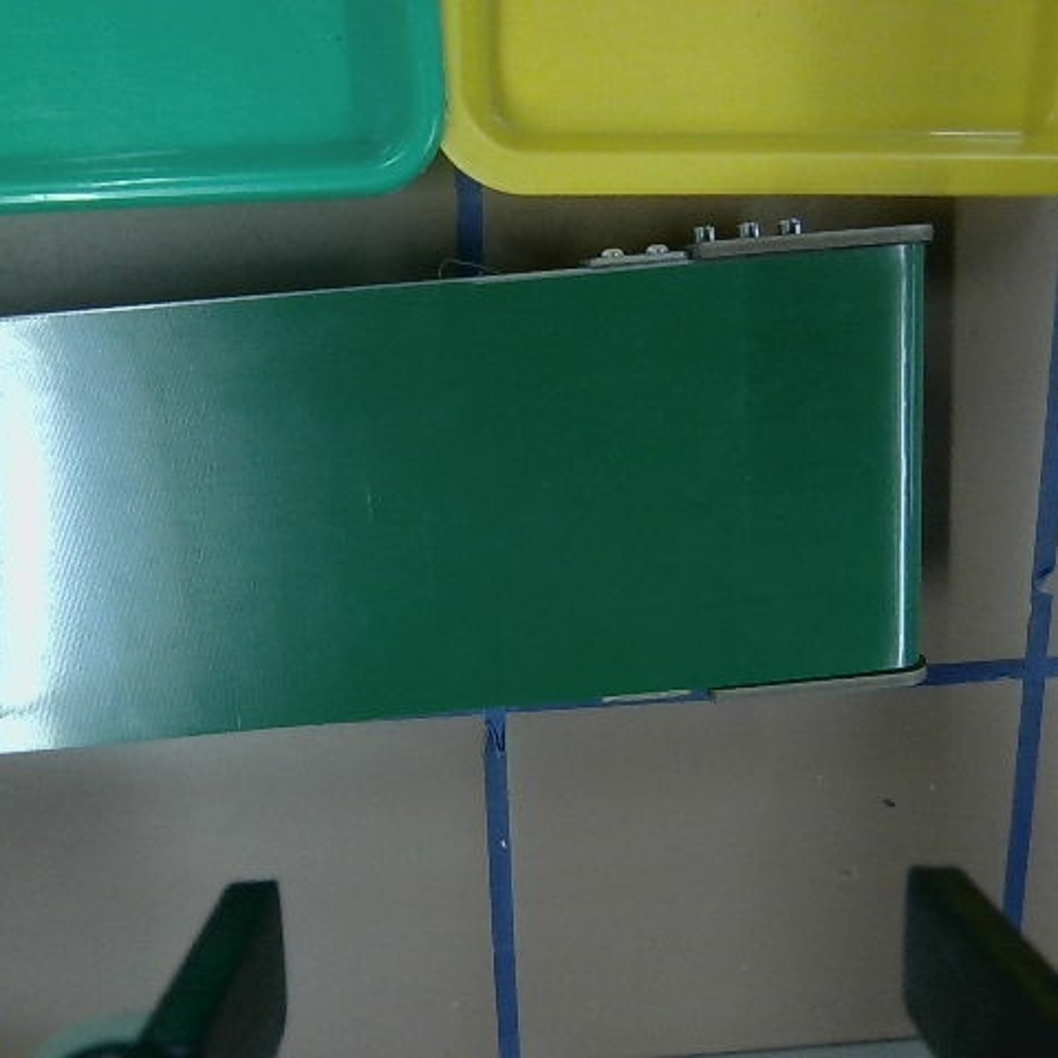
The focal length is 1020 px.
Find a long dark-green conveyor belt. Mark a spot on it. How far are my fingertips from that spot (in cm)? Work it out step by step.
Where the fingertips would meet: pixel (588, 905), depth ≈ 16.0 cm
Long dark-green conveyor belt: pixel (583, 483), depth ≈ 35.1 cm
Ahead = object depth - fingertip depth = 35.1 - 16.0 = 19.1 cm
Right of the fingertips ≈ 1.1 cm
Down from the fingertips ≈ -7.3 cm
Total distance = √(ahead² + right² + down²) = √(19.1² + 1.1² + (-7.3)²) = 20.5 cm
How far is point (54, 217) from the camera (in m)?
0.385
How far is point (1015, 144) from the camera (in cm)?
37.9
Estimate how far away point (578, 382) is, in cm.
34.2
